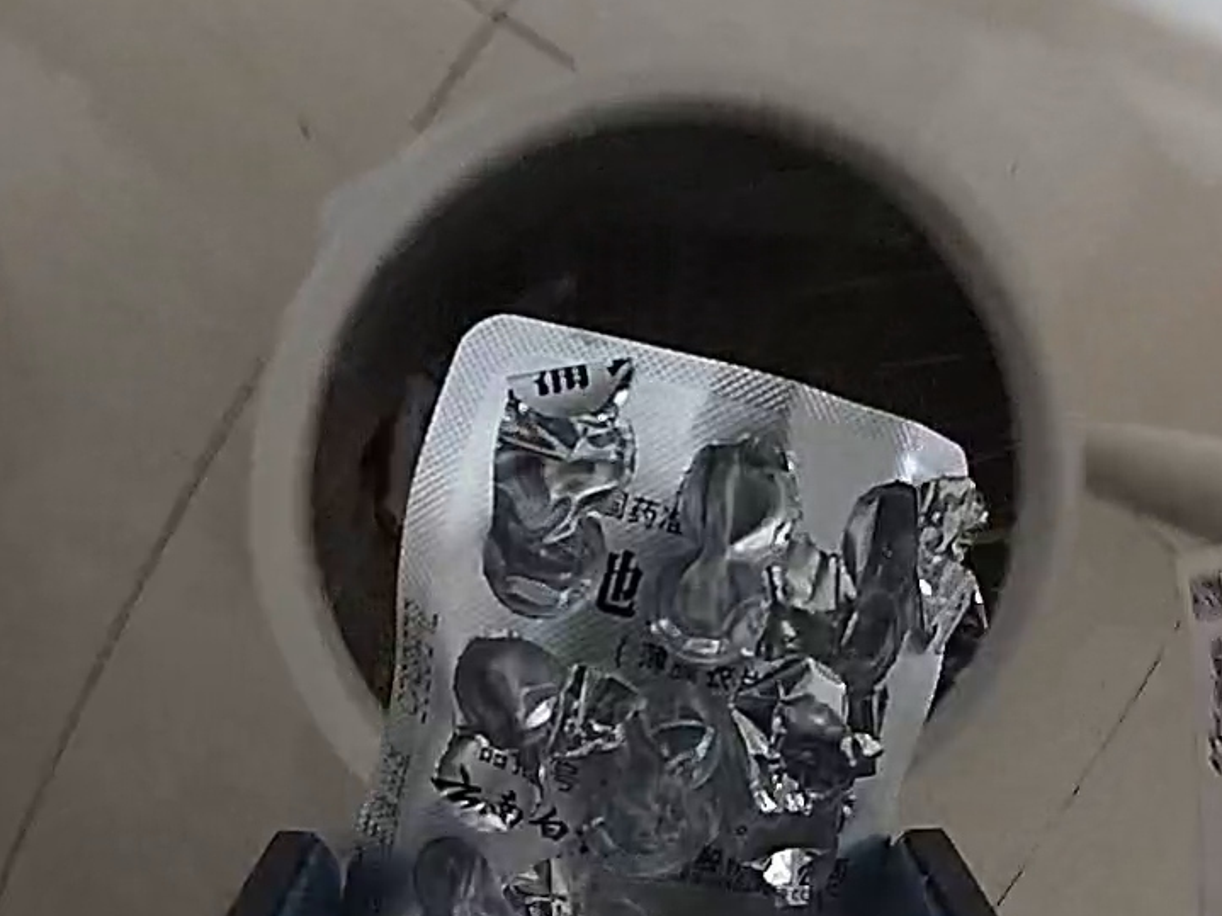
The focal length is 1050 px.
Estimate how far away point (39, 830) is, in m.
0.624
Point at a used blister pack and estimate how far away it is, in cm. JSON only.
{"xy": [685, 593], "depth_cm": 10.6}
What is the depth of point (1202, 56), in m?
0.640
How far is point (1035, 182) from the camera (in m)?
0.641
